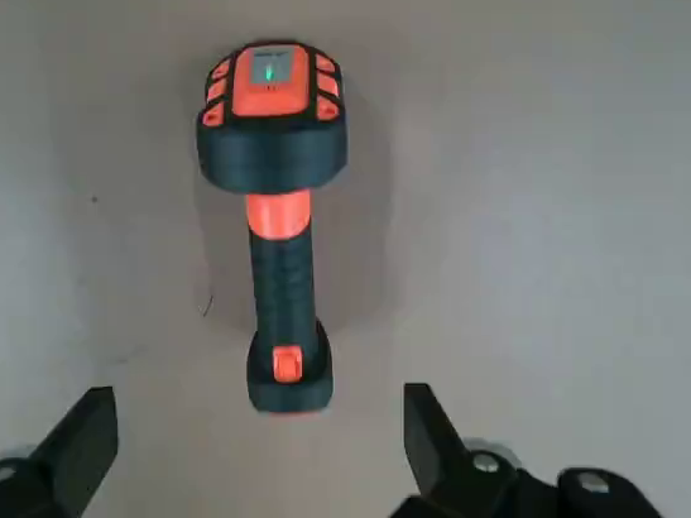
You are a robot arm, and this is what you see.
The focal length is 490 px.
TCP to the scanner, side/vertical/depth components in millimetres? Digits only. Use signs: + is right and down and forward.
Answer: 0, -49, 74
